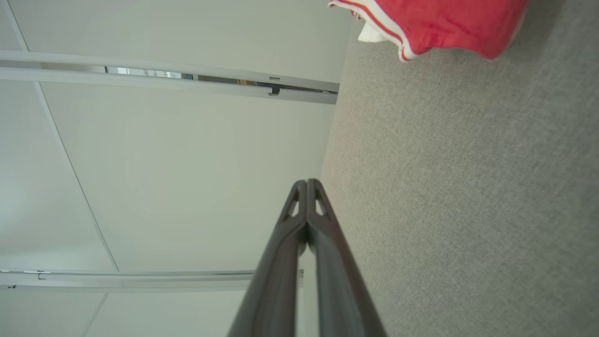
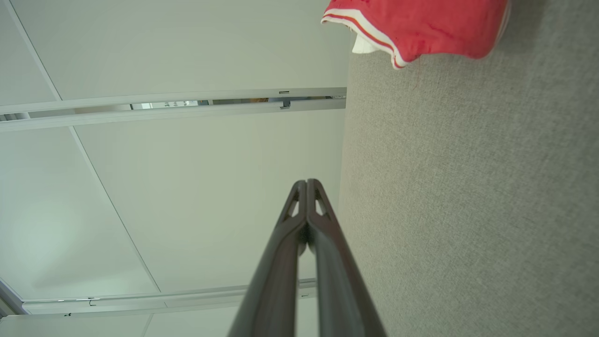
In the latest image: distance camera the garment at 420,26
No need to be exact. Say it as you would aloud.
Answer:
one hundred thirty-two millimetres
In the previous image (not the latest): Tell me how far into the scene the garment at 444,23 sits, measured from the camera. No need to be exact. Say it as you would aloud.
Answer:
one hundred twenty-four millimetres
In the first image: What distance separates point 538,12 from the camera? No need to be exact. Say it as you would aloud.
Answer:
one hundred sixteen millimetres
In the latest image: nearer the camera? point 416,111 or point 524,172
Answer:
point 524,172
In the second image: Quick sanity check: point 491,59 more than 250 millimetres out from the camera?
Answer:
no
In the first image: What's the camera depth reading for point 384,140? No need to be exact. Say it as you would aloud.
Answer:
two hundred fifty-nine millimetres
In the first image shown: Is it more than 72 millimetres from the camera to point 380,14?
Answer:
yes
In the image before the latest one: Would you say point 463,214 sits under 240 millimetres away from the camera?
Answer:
yes
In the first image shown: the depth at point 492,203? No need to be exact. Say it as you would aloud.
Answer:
one hundred forty-five millimetres
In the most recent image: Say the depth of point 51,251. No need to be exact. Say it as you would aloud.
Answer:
one thousand thirty-nine millimetres
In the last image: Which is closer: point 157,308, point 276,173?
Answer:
point 276,173
